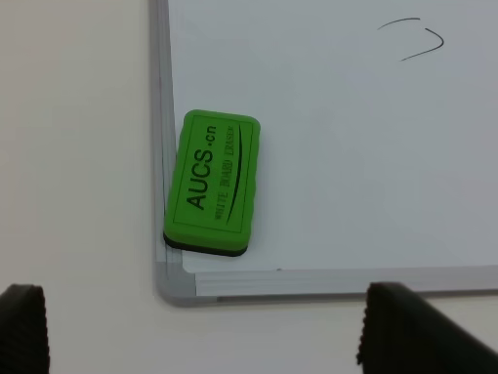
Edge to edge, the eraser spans fifty-six millimetres.
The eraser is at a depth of four hundred nine millimetres.
